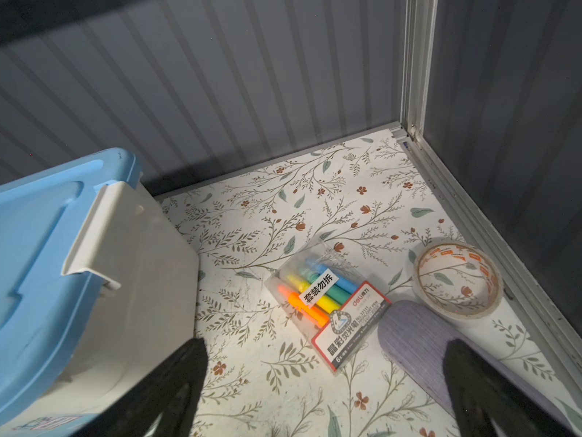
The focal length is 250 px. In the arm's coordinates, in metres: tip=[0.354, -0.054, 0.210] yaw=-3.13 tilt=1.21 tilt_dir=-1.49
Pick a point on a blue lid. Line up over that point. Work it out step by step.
Blue lid: at (41, 304)
Going straight down, the gripper lands at: (358, 409)
Gap right in the image ≈ -0.197 m
Gap up in the image ≈ 0.042 m
Image right, in the arm's axes = (cos(yaw), sin(yaw)) = (cos(-3.13), sin(-3.13)) = (-1.000, -0.012)
Image up, in the arm's axes = (-sin(yaw), cos(yaw)) = (0.012, -1.000)
Move = gap right × image right + gap up × image up = -0.197 × (-1.000, -0.012) + 0.042 × (0.012, -1.000) = (0.198, -0.040) m
New position = tip + move = (0.354, -0.054) + (0.198, -0.040) = (0.552, -0.094) m
Distance to move = √(0.198² + (-0.040)²) = 0.202 m
Lined up to begin with (within 0.02 m)? 0.202 ≥ 0.02, so no
